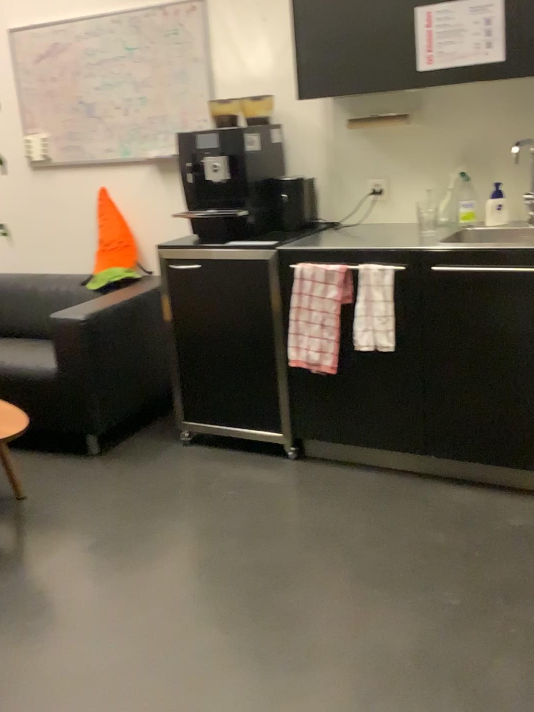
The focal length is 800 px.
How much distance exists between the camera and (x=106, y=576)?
255 centimetres

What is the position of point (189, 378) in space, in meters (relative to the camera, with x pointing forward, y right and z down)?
(3.51, -0.34, 0.10)

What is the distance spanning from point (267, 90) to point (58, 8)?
123cm

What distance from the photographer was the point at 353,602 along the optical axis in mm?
2323

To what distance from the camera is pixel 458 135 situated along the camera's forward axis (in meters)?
3.21

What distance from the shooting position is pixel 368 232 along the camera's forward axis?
132 inches

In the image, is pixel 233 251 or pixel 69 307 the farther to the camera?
pixel 69 307

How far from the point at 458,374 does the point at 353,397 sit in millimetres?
431

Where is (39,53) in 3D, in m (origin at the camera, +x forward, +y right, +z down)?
(4.02, -1.17, -1.55)

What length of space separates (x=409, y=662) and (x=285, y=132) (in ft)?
7.61

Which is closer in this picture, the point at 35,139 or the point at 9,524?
the point at 9,524

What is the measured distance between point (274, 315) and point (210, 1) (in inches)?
58.9

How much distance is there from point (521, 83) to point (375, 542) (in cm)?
181

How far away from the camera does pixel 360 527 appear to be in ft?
8.98

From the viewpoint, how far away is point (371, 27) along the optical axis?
288 centimetres

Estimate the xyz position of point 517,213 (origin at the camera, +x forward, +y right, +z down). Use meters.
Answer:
(3.17, 1.00, -0.57)

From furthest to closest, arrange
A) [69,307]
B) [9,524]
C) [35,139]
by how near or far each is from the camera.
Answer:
[35,139]
[69,307]
[9,524]

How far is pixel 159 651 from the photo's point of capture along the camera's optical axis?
7.16ft

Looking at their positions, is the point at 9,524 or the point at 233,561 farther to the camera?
the point at 9,524

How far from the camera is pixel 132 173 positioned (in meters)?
3.96

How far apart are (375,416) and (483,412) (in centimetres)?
42

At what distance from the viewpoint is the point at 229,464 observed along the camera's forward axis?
3.35 m

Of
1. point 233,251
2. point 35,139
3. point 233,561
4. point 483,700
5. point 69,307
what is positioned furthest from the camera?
point 35,139
